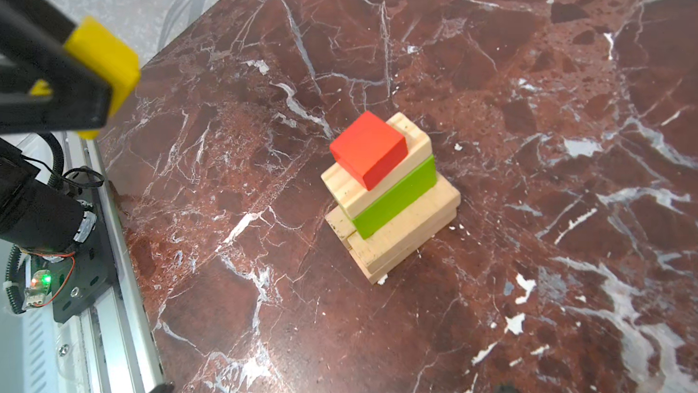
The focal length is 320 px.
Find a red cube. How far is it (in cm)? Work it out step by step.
Pixel: (368, 149)
Edge pixels: (346, 171), (391, 126)
Apparent size = sqrt((391 - 346)**2 + (171 - 126)**2) = 64 px
Physical size ~ 3.2 cm
Depth = focal length * physical size / apparent size = 320 * 3.2 / 64 = 16.0 cm
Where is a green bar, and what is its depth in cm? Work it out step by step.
Pixel: (418, 181)
Edge pixels: (357, 230), (435, 168)
Apparent size = sqrt((435 - 357)**2 + (230 - 168)**2) = 100 px
Physical size ~ 6.0 cm
Depth = focal length * physical size / apparent size = 320 * 6.0 / 100 = 19.2 cm
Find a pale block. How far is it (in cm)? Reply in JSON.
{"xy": [352, 196], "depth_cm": 17.7}
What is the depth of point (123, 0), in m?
0.527
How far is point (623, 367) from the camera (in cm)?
16.3
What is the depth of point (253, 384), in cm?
22.7
